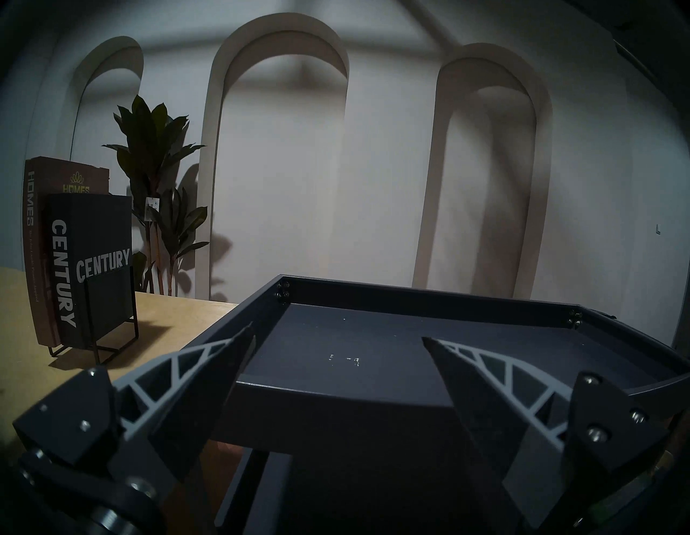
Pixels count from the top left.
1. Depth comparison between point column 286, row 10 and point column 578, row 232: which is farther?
point column 578, row 232
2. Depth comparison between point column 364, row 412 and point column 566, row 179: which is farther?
point column 566, row 179
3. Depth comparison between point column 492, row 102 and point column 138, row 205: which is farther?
point column 492, row 102
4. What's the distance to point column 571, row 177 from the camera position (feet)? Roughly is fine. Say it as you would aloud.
five feet
